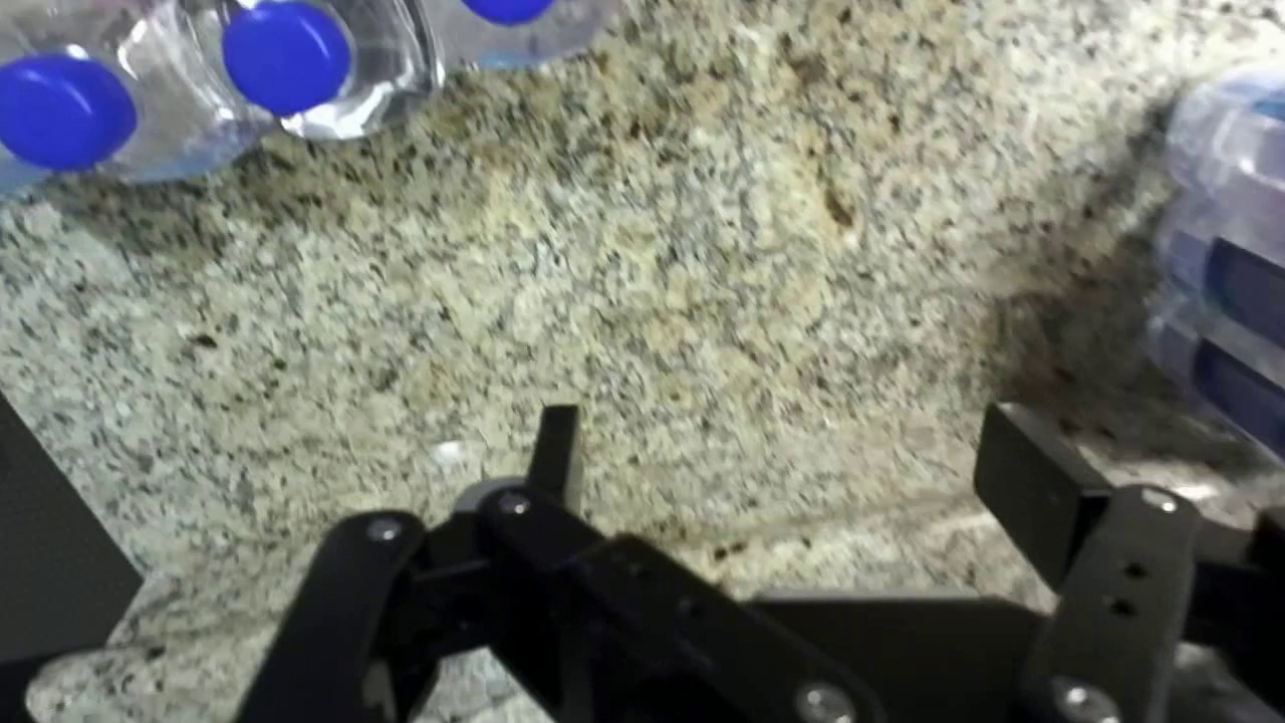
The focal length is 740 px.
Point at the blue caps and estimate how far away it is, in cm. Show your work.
Position in the image: (65, 109)
Edge pixels: (68, 48), (68, 171)
Size in pixels = 171 - 48 = 123 px
Real size ≈ 3.2 cm
Depth = focal length × real size / size in pixels = 740 × 3.2 / 123 = 19.3 cm
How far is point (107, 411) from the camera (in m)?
0.453
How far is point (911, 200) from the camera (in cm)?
43.1
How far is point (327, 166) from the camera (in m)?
0.389
